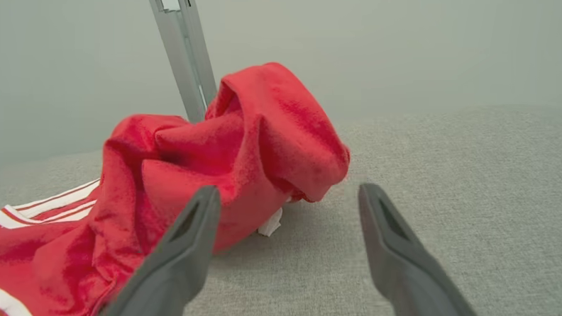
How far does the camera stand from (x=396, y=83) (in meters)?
0.636

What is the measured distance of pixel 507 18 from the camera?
57.0cm

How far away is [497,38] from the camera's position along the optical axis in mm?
587

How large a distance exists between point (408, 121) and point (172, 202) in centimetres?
26.8

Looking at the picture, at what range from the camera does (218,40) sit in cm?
60.6

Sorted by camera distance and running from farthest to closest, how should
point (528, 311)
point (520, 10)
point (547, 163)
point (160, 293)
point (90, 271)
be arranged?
point (520, 10)
point (547, 163)
point (90, 271)
point (528, 311)
point (160, 293)

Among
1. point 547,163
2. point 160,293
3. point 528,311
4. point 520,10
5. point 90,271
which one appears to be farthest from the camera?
point 520,10

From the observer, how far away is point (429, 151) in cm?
31.3

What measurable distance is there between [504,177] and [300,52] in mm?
419

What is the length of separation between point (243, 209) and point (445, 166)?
0.190 meters

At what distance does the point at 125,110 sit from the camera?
0.666 m

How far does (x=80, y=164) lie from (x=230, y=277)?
0.251 m

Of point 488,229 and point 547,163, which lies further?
point 547,163

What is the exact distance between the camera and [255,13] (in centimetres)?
58.3

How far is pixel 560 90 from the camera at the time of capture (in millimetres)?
637

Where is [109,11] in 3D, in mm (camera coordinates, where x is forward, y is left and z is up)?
(574, 284, 243)

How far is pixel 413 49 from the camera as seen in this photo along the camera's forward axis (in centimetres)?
60.2

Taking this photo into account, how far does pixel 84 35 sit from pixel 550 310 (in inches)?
27.40

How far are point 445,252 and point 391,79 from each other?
47.1 centimetres

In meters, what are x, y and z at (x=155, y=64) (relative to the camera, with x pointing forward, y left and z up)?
(0.622, 0.223, 0.167)

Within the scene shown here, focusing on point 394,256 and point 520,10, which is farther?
point 520,10

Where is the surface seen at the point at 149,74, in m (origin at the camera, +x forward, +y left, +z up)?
(0.631, 0.239, 0.151)

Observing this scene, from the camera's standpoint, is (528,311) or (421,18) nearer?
(528,311)
